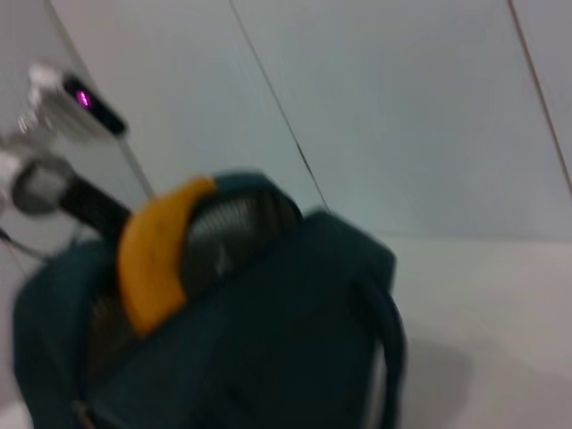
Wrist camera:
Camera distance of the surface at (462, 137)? roughly 0.540 metres
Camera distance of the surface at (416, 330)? roughly 0.491 metres
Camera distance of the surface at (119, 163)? roughly 1.430 metres
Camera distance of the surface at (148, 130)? roughly 1.200 metres
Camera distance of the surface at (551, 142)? roughly 0.472 metres
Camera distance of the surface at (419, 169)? roughly 0.607 metres
